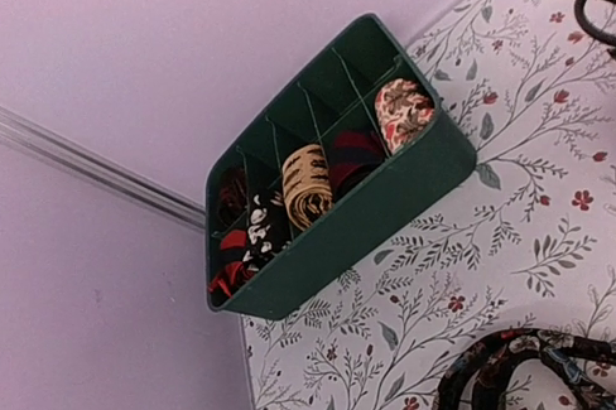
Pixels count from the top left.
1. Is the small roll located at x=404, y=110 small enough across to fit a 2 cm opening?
No
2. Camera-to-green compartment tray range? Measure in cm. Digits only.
49.8
